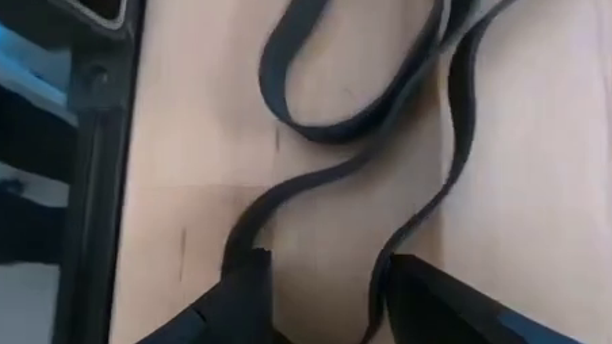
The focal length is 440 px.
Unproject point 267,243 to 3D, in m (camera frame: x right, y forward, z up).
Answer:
(-0.010, 0.115, -0.019)

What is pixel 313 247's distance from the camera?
112 mm

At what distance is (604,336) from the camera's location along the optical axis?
0.299ft

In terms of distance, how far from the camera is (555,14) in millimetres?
107

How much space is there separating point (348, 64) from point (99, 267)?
0.09 meters

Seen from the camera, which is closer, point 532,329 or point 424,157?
point 532,329

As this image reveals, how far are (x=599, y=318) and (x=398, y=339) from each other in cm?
4.2

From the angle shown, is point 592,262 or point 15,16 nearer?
point 592,262

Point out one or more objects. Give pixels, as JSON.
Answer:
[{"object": "wide black band", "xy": [374, 122]}]

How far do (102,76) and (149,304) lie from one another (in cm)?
7.2

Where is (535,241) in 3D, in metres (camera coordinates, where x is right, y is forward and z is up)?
(0.051, 0.098, -0.016)

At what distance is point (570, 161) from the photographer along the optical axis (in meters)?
0.10

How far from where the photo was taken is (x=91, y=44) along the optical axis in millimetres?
134

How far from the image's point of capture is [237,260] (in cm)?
11.3

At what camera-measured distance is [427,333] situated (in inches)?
3.17

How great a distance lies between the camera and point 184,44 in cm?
13.5

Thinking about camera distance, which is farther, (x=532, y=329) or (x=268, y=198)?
(x=268, y=198)
